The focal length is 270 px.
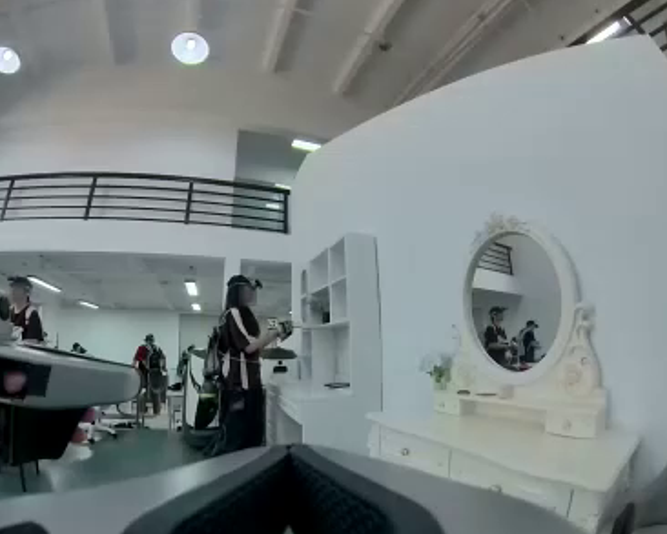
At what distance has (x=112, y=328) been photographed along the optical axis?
501.2cm

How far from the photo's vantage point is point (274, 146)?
17.161 feet

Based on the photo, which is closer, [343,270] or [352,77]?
[343,270]

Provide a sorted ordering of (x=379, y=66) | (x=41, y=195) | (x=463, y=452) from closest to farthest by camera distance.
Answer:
1. (x=463, y=452)
2. (x=41, y=195)
3. (x=379, y=66)

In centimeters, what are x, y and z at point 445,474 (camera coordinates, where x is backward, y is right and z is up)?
(-76.1, 40.9, -68.4)

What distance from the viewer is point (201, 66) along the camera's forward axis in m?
4.18

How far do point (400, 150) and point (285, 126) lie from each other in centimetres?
367.5

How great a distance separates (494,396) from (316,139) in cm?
511.3

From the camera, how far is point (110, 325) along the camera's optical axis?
501.7 centimetres

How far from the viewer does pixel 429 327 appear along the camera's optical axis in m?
1.50

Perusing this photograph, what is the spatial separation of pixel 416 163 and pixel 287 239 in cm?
271.7

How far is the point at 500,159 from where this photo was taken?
120.2 cm

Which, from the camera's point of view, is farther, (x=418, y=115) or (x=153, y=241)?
(x=153, y=241)

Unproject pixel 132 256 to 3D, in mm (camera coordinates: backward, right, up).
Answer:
(-3291, -2849, 232)

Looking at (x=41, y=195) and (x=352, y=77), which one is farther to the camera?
(x=352, y=77)

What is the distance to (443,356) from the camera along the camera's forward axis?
4.331ft

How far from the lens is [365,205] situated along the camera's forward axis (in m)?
2.25

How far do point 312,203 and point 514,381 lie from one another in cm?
282.9

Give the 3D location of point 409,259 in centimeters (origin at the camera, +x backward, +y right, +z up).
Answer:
(-172.5, 47.3, 5.0)

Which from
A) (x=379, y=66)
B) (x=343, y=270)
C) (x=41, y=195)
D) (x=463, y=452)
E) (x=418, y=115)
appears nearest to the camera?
(x=463, y=452)

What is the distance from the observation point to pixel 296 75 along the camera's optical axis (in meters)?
4.78

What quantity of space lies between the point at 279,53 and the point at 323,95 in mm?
1228

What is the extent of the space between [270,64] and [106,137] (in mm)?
3124
